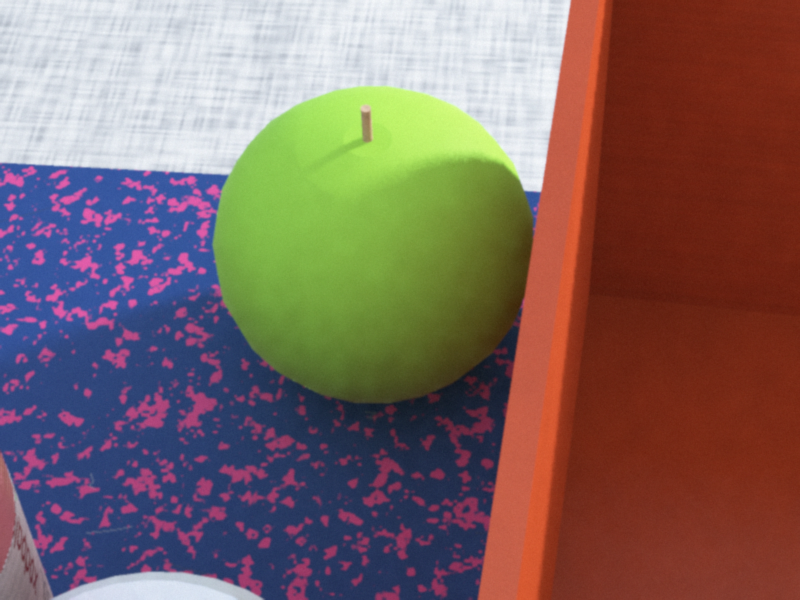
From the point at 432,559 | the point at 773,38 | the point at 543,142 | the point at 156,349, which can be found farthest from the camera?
the point at 543,142

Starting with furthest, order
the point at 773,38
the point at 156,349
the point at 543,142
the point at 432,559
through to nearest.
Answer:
the point at 543,142 → the point at 156,349 → the point at 432,559 → the point at 773,38

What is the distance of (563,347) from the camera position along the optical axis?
1.030 ft

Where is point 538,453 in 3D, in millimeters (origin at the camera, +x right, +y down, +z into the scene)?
(20, 22, 253)

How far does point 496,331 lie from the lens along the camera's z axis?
17.07 inches

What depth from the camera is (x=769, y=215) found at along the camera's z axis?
0.447 m

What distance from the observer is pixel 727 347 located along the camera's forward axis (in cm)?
46.8

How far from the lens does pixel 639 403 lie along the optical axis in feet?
1.501

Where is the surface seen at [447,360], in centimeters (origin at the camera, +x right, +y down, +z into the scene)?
(1.2, 1.5, 42.8)

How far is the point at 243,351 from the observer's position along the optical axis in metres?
0.476

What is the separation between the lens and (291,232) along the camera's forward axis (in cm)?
41.4

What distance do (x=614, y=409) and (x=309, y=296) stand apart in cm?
9.3

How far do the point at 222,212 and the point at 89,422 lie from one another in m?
0.072

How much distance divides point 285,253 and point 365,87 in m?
0.054

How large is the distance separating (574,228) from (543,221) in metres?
0.032

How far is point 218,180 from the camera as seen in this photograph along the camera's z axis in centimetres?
51.8

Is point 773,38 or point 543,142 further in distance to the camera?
point 543,142

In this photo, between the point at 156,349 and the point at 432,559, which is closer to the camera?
the point at 432,559

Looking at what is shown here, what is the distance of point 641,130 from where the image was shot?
43.1 cm

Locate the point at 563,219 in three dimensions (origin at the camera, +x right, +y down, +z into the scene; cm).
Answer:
(2.6, -1.3, 27.4)

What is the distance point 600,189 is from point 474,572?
0.103 m

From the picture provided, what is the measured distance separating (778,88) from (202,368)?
169mm

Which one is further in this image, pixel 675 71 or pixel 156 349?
pixel 156 349
